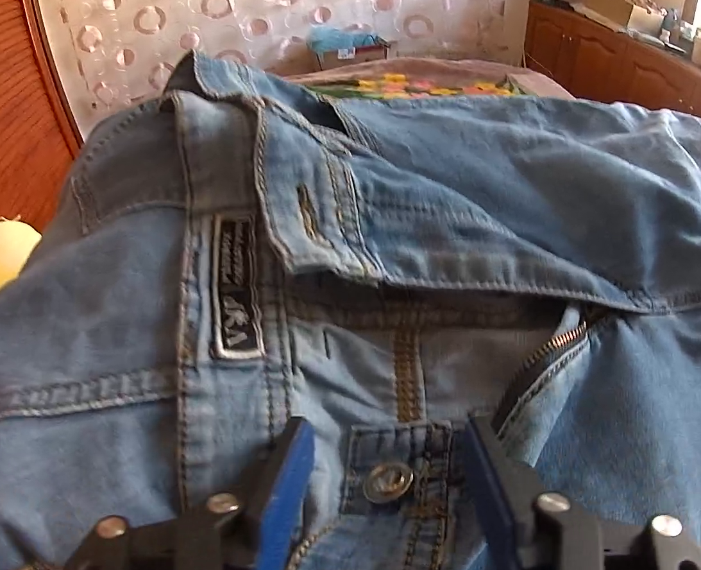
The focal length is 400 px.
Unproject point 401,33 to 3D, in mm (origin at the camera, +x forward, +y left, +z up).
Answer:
(1695, -218, 1277)

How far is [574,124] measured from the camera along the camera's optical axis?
0.29 meters

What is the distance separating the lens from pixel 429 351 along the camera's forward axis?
6.21 inches

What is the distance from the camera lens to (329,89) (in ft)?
3.53

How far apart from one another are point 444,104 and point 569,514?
1.034 ft

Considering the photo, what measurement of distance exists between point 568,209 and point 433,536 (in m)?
0.19

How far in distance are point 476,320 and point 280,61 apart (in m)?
1.95

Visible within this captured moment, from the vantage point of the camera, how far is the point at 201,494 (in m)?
0.10

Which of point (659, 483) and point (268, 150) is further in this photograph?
point (268, 150)

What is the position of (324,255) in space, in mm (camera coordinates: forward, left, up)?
(136, 9, 10)

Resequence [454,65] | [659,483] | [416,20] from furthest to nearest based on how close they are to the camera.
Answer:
1. [416,20]
2. [454,65]
3. [659,483]

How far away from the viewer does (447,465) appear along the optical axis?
0.12 m

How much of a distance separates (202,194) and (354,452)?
0.12 m

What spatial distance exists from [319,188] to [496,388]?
0.339 ft

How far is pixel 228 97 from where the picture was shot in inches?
6.47

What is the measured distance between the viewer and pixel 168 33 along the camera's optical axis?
1441mm

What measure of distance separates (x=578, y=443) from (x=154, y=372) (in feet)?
0.49

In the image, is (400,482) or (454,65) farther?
(454,65)

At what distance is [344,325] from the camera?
6.04 inches

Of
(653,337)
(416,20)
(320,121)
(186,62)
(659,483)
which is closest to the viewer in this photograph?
(659,483)

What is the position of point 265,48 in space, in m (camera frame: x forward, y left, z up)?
(1.634, 0.433, 1.144)

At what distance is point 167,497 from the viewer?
0.10m

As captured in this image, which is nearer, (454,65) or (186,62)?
(186,62)
